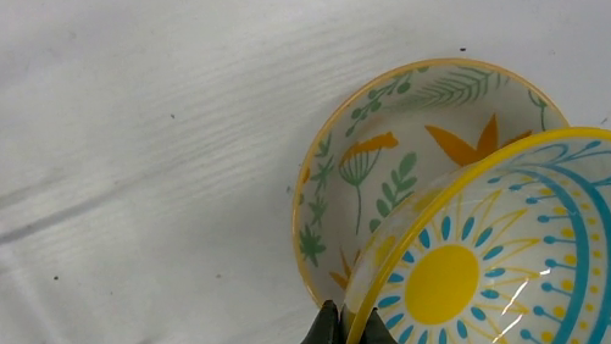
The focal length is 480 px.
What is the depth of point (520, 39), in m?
0.229
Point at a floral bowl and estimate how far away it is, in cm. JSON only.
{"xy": [371, 151], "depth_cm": 22.0}
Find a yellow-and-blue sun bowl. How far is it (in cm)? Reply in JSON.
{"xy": [529, 273], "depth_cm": 17.8}
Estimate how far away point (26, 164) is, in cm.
21.0
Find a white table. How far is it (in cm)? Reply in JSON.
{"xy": [139, 90], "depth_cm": 21.0}
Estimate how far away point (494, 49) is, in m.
0.228
